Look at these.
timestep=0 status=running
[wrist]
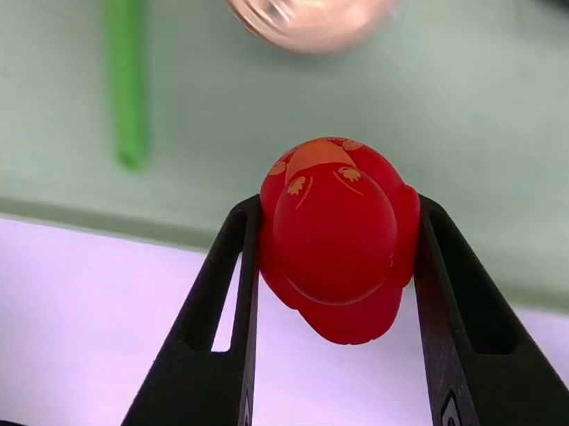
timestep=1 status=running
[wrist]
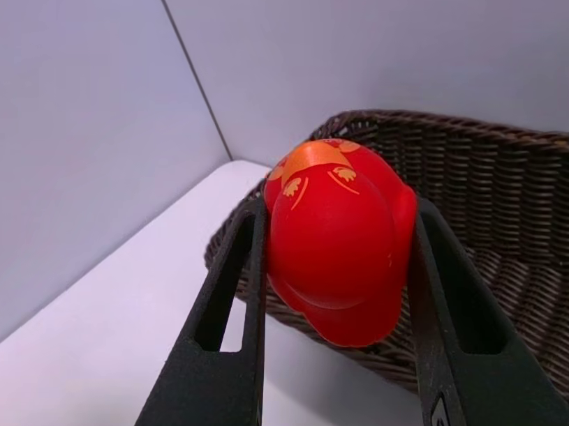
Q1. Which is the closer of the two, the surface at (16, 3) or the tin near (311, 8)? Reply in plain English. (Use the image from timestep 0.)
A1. I'd say the tin near (311, 8).

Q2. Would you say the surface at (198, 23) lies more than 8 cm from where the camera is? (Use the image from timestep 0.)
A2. Yes.

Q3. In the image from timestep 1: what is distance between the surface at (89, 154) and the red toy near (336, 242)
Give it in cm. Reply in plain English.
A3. approx 44.6 cm

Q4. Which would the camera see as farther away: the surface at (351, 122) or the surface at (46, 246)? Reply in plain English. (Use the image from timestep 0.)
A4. Probably the surface at (46, 246).

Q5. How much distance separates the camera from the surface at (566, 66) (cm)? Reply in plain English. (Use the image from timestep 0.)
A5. Roughly 17.2 cm from the viewpoint.

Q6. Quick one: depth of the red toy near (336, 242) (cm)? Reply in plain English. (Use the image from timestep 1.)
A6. Its depth is about 9.2 cm.

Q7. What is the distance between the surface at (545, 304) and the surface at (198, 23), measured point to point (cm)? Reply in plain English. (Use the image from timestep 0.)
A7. Approximately 19.3 cm.

